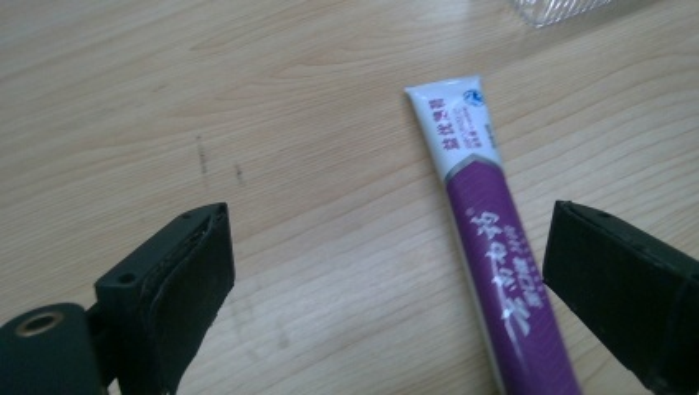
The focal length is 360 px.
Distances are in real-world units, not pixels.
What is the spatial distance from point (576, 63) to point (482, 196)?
0.402ft

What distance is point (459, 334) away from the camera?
16.8 cm

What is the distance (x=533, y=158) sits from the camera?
0.649ft

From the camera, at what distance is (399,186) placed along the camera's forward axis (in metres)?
0.202

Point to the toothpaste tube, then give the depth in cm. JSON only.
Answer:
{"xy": [485, 239], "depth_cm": 16.1}

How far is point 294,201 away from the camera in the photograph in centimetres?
20.7

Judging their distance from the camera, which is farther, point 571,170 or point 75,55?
point 75,55

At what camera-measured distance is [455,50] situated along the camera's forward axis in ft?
0.769

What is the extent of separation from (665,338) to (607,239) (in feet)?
0.065

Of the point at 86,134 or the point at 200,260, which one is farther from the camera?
the point at 86,134

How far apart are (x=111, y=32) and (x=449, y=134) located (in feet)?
0.925

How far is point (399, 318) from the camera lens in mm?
174

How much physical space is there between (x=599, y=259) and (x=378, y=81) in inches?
7.21

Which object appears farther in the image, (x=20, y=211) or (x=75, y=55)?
(x=75, y=55)

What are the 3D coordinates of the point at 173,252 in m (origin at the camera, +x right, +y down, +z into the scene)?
(-0.034, 0.011, 0.069)

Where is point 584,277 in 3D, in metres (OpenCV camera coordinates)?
(0.054, 0.018, 0.082)

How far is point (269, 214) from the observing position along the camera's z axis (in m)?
0.205

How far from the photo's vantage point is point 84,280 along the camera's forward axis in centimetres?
20.4
